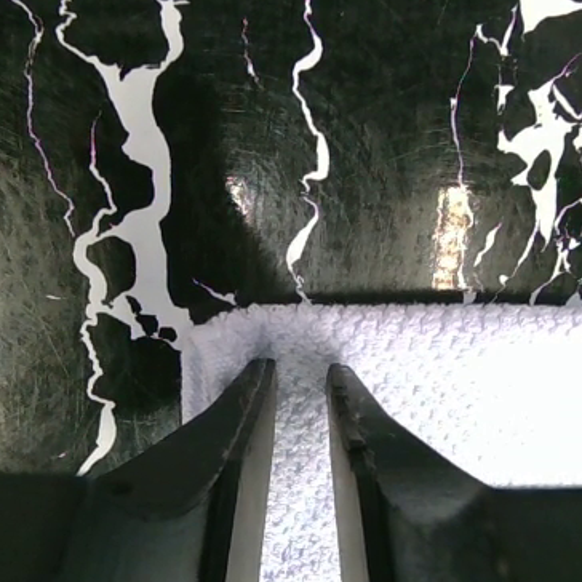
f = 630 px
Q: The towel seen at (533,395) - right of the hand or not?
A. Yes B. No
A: A
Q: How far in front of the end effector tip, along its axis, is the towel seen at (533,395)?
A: 1.2 centimeters.
